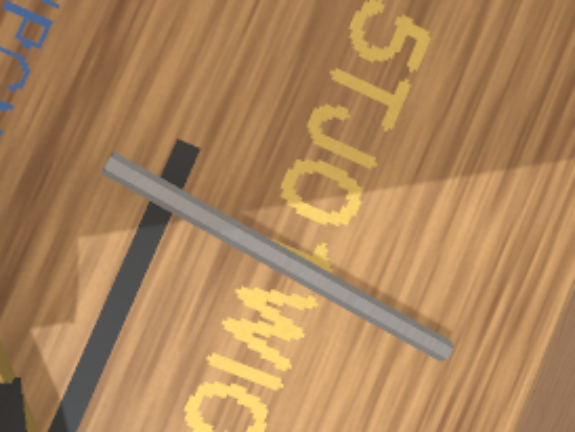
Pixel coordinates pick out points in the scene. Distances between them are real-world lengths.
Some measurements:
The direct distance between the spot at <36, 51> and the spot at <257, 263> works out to 0.051 meters.
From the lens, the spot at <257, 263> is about 0.156 meters away.
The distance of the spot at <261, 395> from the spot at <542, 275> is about 0.056 meters.
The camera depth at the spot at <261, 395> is 0.158 meters.
